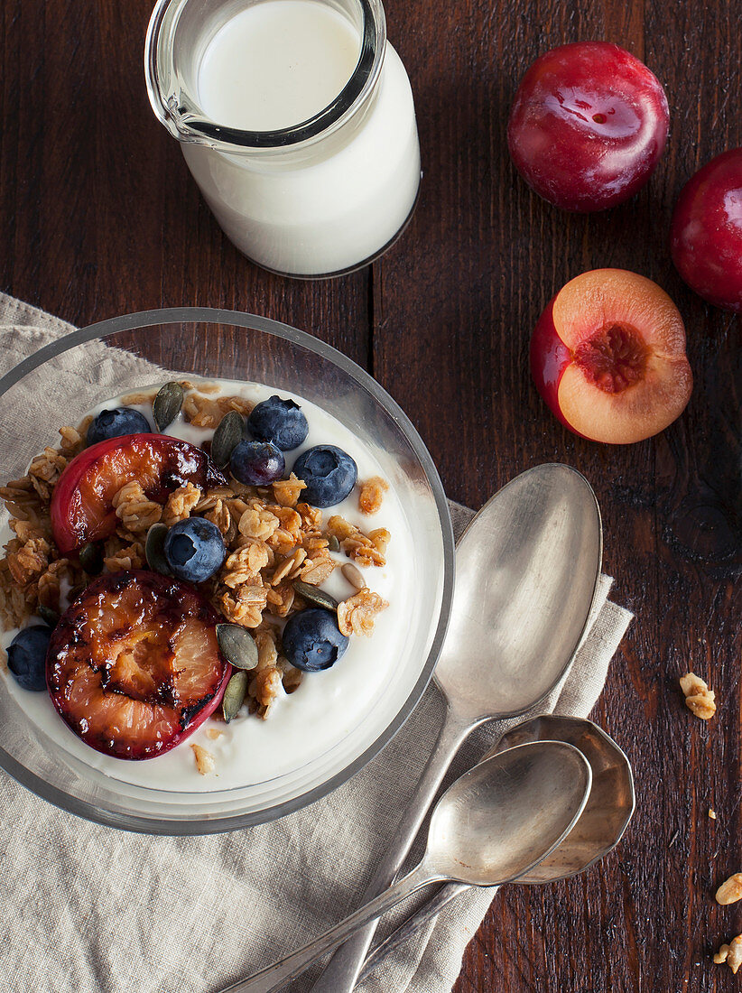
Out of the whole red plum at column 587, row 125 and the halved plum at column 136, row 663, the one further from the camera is the whole red plum.
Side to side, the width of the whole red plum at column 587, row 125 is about 4.3 cm.
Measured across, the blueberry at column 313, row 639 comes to 1.5 cm.
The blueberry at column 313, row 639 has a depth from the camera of 34.4 cm.
